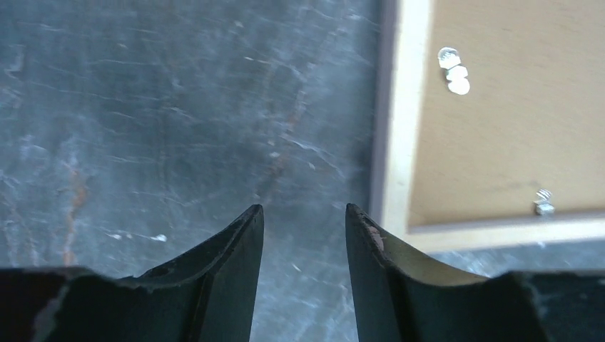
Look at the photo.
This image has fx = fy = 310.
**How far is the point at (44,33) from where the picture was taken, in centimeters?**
About 13.7 cm.

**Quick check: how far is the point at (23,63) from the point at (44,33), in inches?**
About 0.7 in.

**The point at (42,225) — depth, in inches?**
About 6.7 in.

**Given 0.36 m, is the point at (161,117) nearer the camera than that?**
Yes.

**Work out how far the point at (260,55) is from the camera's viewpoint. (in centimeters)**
About 15.1 cm.

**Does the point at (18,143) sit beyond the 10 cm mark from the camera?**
Yes.

